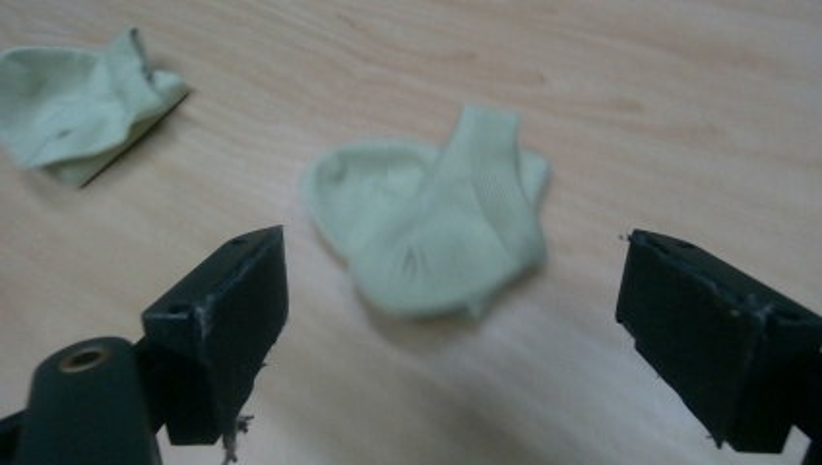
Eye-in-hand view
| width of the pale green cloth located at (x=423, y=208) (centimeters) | 9.3 |
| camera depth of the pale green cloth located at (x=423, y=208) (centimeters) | 18.5 |
